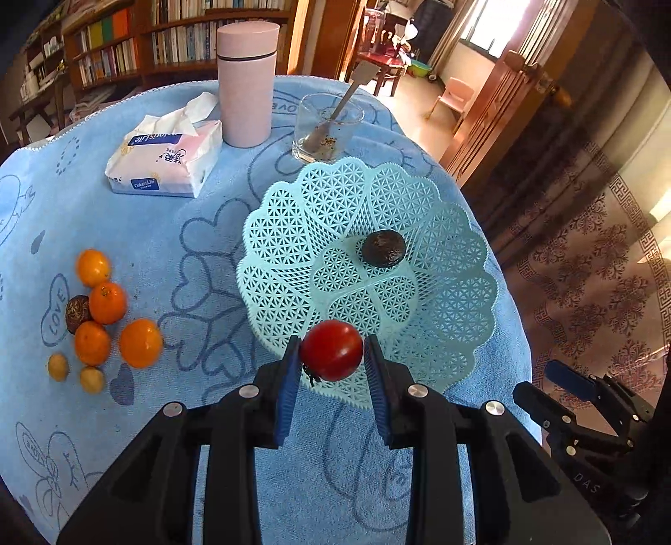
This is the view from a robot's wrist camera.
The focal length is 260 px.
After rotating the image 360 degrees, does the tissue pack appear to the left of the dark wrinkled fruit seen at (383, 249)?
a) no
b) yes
b
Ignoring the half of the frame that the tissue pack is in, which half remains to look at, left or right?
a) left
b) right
b
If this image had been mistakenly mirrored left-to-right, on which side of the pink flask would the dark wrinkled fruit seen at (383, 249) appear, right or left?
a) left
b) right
a
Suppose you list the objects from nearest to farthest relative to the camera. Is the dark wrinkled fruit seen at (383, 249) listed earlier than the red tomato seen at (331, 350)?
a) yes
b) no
b
